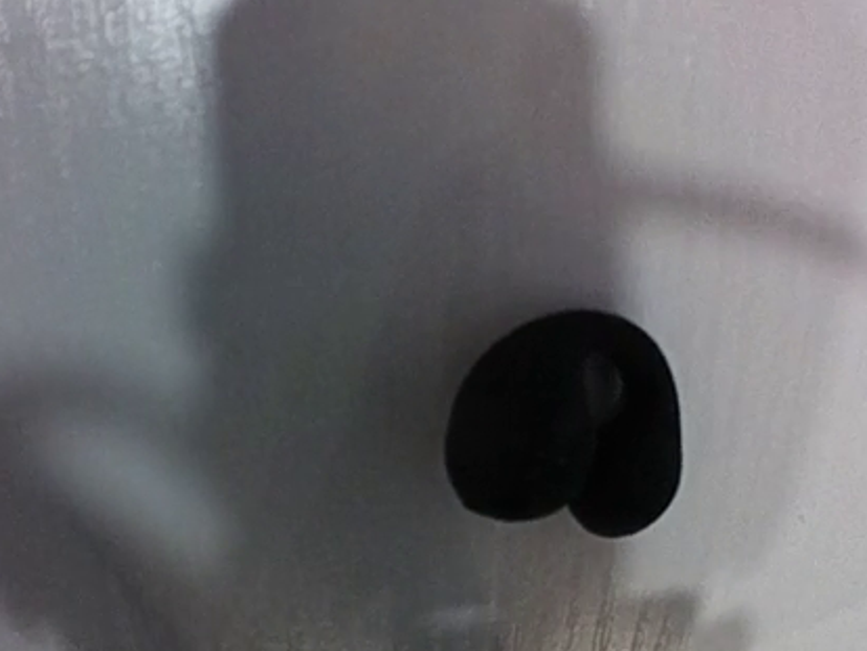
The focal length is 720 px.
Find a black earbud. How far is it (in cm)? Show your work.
Pixel: (566, 411)
Edges: (554, 511), (586, 310)
Size in pixels = sqrt((586 - 554)^2 + (511 - 310)^2) = 204 px
Actual size: about 2.1 cm
Depth = focal length * actual size / size in pixels = 720 * 2.1 / 204 = 7.4 cm
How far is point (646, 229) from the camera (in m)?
0.069
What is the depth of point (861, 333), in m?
0.076
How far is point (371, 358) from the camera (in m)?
0.072
